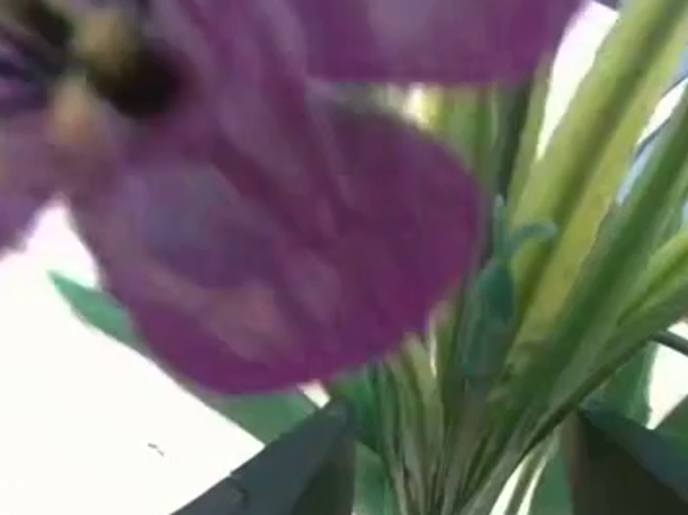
**Question:** Fingertips to the green stems at (447,453), what's the distance, in cm? Use a full sentence.
**Answer:** The Euclidean distance from the gripper fingertips to the green stems at (447,453) is 0.7 cm.

